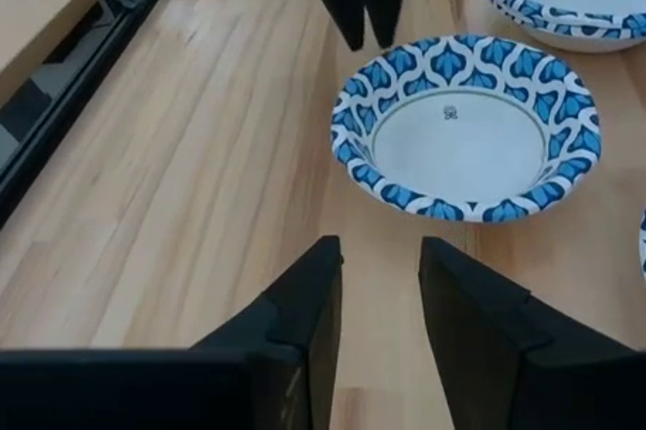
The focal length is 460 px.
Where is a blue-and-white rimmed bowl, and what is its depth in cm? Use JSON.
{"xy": [466, 132], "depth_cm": 35.0}
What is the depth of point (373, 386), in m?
0.26
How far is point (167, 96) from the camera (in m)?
0.47
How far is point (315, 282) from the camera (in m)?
0.08
